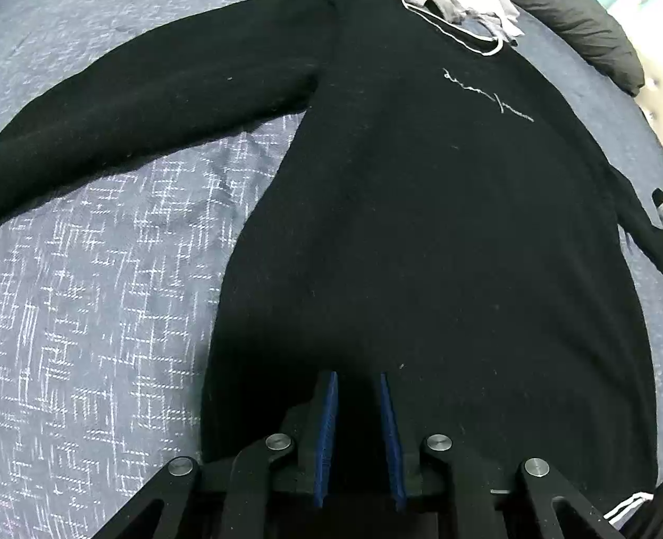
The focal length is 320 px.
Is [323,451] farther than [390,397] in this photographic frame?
No

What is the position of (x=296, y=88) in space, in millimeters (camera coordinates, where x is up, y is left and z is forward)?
(118, 24, 187)

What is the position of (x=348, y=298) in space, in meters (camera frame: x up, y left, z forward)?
(-0.015, -0.009, 0.165)

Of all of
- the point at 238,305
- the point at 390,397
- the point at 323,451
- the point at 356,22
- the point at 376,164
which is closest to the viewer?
the point at 323,451

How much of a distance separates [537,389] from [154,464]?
233 mm

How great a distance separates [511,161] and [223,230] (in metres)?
0.24

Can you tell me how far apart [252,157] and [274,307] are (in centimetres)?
9.0

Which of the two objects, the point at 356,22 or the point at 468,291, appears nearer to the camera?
the point at 468,291

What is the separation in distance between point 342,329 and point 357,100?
0.488 feet

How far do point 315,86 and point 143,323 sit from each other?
175 mm

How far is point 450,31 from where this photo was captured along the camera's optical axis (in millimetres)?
306

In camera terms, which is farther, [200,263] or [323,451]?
[200,263]

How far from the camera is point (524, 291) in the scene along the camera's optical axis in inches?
7.83

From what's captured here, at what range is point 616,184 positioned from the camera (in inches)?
12.19

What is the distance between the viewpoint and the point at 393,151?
7.98 inches

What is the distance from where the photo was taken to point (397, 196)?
193 millimetres

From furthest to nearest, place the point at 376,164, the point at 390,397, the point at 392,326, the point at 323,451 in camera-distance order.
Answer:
the point at 376,164 → the point at 392,326 → the point at 390,397 → the point at 323,451

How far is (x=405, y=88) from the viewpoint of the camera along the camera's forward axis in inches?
8.78

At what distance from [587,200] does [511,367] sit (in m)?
0.24

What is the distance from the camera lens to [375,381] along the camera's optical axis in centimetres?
15.4

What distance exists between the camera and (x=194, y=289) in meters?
0.15

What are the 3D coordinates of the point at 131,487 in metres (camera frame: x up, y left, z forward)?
(-0.097, 0.096, 0.103)

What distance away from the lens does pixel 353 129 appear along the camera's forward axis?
0.622ft
